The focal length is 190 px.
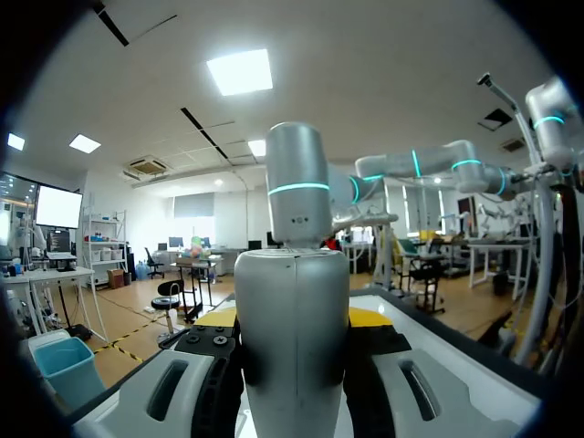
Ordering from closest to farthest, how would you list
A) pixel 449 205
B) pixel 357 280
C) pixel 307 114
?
pixel 307 114 < pixel 357 280 < pixel 449 205

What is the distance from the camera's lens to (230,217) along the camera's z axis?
16.062 feet

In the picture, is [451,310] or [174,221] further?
[174,221]

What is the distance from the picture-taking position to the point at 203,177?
414.8 centimetres

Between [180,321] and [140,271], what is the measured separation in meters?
3.117

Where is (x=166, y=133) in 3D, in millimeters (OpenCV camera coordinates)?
(-1962, -1393, 2189)

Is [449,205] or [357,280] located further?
[449,205]

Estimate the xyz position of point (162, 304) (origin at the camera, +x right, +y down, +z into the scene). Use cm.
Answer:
(-120.6, 71.0, 133.5)

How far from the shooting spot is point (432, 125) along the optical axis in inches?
87.08

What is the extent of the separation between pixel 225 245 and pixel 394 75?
4960mm

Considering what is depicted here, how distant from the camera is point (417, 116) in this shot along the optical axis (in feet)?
6.821

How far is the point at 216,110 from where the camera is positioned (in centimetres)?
200.6

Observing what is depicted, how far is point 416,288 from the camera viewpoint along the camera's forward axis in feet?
8.239

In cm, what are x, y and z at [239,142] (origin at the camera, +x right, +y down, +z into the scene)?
(-97.2, -141.9, 299.1)

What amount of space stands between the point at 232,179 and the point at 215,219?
118.1 centimetres

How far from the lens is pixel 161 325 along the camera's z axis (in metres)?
1.646

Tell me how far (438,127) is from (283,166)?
134.46 inches

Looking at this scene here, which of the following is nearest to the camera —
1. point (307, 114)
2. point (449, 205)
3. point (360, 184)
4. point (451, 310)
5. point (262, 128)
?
point (360, 184)

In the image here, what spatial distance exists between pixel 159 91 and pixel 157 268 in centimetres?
474.0

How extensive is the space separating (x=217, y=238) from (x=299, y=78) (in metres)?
4.293

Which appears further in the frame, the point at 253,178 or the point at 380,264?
the point at 253,178

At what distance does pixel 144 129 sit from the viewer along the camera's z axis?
187.4cm

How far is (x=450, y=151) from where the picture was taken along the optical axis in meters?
0.482
